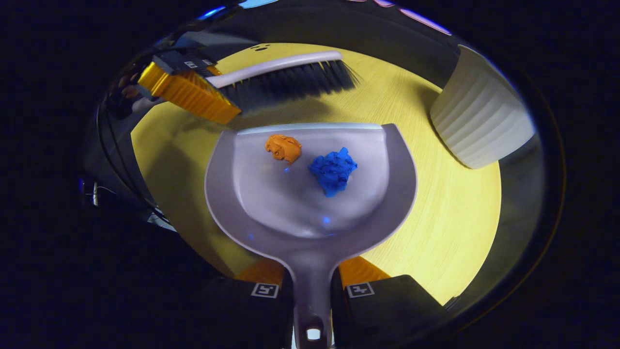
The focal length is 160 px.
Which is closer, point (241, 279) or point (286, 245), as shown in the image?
point (241, 279)

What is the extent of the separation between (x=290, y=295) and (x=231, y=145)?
0.18 metres

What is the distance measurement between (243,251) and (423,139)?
12.82 inches

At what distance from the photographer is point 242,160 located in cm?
16.6

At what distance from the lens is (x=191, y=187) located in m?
0.18

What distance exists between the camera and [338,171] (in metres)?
0.15

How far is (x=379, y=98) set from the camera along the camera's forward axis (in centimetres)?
23.7

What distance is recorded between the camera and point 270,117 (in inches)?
8.71

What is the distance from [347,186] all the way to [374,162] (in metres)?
0.04

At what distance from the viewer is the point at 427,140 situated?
20.3cm

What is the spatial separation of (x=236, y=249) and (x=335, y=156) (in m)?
0.17

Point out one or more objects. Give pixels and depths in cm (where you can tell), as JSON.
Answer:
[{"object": "blue scrap", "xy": [333, 169], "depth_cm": 15.4}, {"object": "broom", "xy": [286, 77]}, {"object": "orange scrap", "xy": [283, 147], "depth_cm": 16.1}, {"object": "yellow wood-grain bench", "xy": [450, 232]}, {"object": "dustpan", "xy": [310, 213], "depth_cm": 14.9}]

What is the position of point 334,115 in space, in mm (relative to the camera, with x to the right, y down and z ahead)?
(37, -110, 219)

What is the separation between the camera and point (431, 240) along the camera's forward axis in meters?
0.15

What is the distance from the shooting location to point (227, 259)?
0.499ft

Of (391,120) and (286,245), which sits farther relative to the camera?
(391,120)

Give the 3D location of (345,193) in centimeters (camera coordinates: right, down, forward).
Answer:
(3.5, 1.7, 15.3)

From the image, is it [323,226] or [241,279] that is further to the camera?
[323,226]
